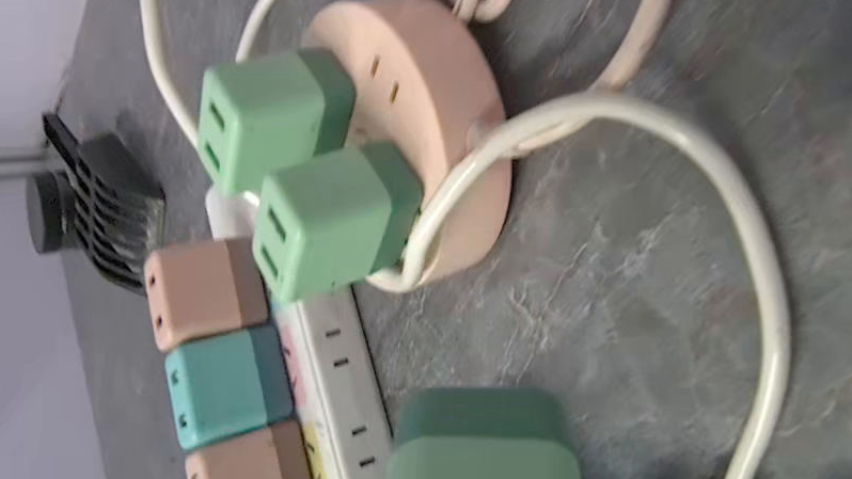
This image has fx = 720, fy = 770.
(1) Relative to where the green plug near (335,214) is in the frame, is the teal socket block near (279,104) up or down?
Solution: up
(2) The white power strip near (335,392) is where the green plug needs to go. Does it have to move closer to the camera or farther from the camera?
Solution: farther
(3) right or left: to end up in the horizontal centre of the frame, which way does the teal socket block near (279,104) move?
Solution: right
(4) For moving the white power strip to the teal socket block near (279,104), state the direction in the image: up or down.
Solution: up
(5) Is the green plug narrow enough to be grasped by fingers that can open only to 0.06 m? Yes or no?
Solution: Yes.
